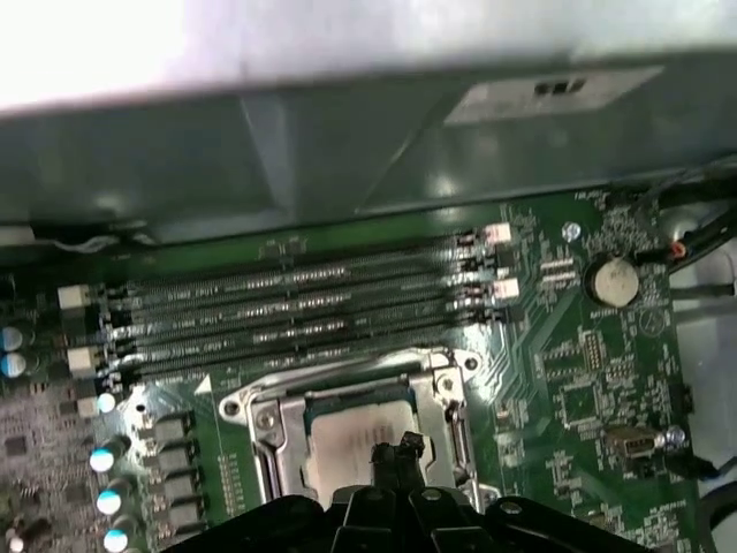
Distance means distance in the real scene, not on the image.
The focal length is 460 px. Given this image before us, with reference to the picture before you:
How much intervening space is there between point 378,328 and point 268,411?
2.03 inches

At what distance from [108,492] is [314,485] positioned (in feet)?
0.24

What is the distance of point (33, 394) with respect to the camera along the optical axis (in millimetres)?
162

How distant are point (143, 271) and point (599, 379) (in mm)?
190

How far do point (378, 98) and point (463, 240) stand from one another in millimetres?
121

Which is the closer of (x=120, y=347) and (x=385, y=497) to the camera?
(x=385, y=497)

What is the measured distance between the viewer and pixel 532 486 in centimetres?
19.0

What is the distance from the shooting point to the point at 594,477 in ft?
0.64

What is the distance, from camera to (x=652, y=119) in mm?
97

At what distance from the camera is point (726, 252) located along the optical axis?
0.22 meters

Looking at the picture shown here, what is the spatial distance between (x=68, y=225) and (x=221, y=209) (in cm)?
4.4

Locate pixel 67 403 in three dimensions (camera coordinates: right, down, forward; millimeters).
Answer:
(-109, 44, 164)

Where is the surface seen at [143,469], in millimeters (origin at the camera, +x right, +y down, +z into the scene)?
(-83, 69, 168)

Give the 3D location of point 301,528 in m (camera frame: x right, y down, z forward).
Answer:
(-0.013, 0.050, 0.092)

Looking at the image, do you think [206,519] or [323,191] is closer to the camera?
[323,191]

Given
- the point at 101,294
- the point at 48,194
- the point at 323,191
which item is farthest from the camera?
the point at 101,294

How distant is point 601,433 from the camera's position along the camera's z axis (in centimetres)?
19.5

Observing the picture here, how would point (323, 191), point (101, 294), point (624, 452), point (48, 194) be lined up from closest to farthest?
point (48, 194)
point (323, 191)
point (101, 294)
point (624, 452)

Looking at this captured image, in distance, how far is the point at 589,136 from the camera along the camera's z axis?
0.342 feet

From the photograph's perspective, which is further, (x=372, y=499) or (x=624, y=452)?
(x=624, y=452)

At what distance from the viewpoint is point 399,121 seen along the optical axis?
0.08 m

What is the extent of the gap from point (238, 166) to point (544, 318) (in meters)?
0.15

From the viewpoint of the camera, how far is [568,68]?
2.48 inches
